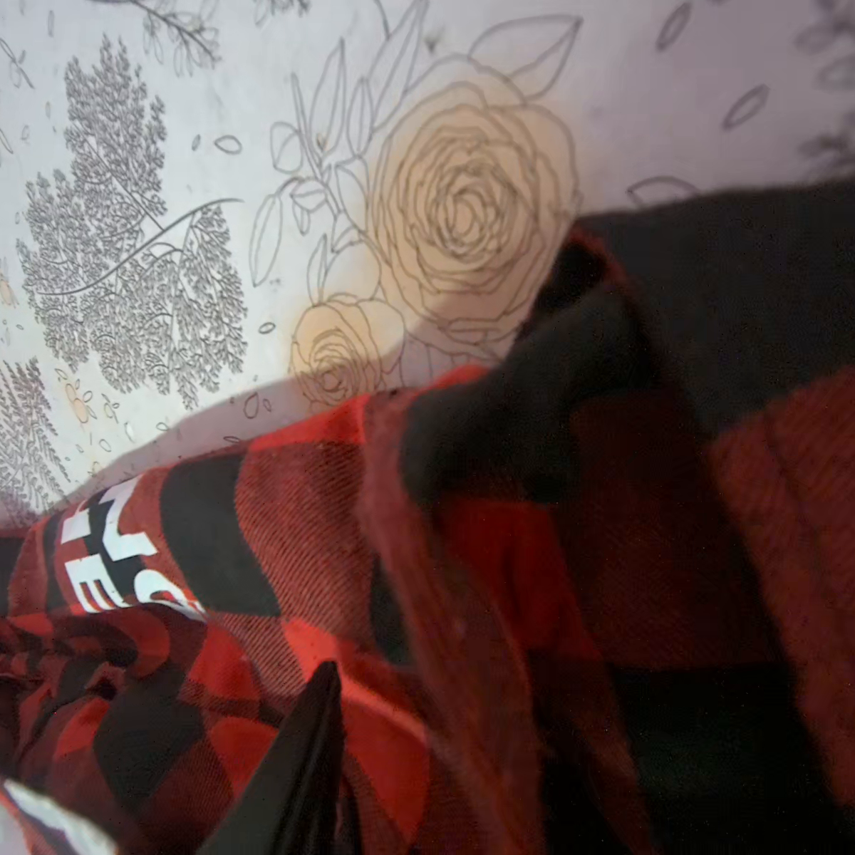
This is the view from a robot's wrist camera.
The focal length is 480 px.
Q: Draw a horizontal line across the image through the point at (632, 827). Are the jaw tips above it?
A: yes
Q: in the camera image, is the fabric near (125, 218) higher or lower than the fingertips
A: higher
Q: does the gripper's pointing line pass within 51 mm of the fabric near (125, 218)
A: no
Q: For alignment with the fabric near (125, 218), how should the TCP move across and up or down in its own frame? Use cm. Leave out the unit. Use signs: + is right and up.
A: -8.0, 7.3
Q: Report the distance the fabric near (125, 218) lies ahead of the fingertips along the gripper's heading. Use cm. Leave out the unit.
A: 8.4
